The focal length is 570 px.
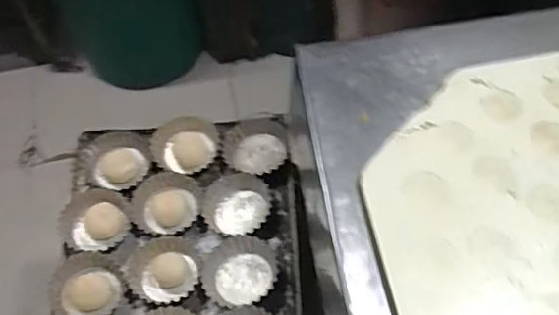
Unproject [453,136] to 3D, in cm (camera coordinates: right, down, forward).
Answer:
(17.8, -2.0, 58.0)

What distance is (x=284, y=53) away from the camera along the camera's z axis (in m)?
1.768

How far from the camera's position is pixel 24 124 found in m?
1.794

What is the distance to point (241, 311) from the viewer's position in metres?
0.719

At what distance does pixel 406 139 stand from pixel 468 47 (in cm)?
15.8

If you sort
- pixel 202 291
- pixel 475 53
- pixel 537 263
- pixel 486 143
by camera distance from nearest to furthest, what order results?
pixel 537 263 < pixel 486 143 < pixel 475 53 < pixel 202 291

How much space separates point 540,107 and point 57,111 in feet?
5.026

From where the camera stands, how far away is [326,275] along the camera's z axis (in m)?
0.731

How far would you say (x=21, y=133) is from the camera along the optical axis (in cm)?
178.6

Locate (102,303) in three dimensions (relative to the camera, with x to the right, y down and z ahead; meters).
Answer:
(-0.235, 0.196, 0.753)

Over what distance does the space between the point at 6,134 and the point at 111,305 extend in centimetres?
123.7

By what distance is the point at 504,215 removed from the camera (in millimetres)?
519

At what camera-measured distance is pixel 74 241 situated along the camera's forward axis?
80.5 centimetres

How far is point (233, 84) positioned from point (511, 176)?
1282mm

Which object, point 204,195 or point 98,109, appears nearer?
point 204,195

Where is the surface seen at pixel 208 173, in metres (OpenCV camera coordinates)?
(-0.104, 0.025, 0.851)

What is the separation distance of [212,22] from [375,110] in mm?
1157

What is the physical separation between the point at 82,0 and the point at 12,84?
1.359ft

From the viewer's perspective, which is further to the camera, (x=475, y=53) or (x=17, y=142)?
(x=17, y=142)

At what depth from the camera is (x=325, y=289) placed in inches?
28.85

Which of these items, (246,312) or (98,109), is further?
(98,109)

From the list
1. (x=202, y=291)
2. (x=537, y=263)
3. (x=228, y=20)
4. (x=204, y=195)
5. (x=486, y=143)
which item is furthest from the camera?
(x=228, y=20)

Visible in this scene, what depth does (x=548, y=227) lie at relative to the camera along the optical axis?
510mm
